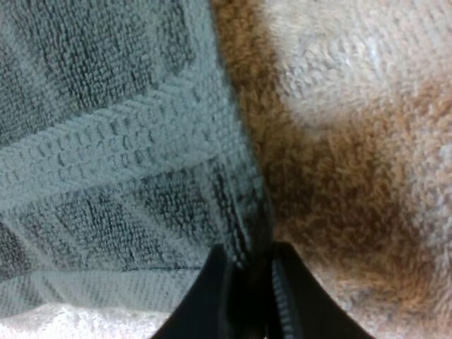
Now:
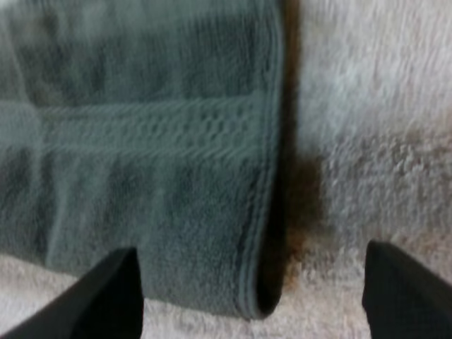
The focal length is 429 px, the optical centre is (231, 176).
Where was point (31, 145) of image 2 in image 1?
out of view
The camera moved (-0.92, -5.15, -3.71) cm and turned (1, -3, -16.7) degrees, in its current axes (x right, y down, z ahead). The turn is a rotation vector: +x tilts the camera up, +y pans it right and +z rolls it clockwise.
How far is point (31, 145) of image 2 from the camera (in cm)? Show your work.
Match in image 1: out of view, so can't triangulate
Depth by eye ≈ 20.6 cm
